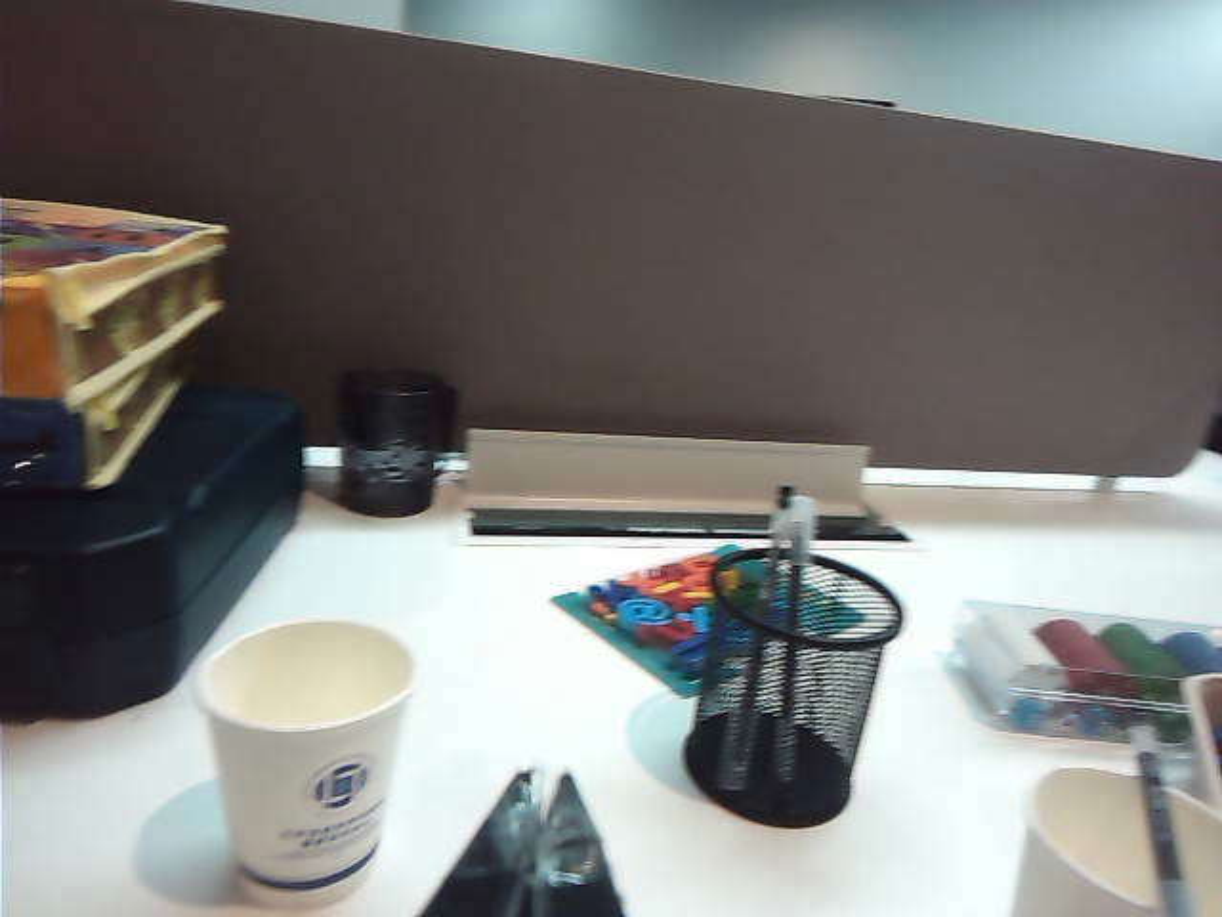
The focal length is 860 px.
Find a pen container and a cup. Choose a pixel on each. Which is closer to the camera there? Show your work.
Pen container: pixel (766, 734), depth: about 39.0 cm
Cup: pixel (302, 698), depth: about 34.5 cm
Depths: 34.5 < 39.0
Closer to the camera: cup
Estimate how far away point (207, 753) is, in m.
0.396
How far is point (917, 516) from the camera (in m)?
0.800
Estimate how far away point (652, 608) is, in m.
0.548
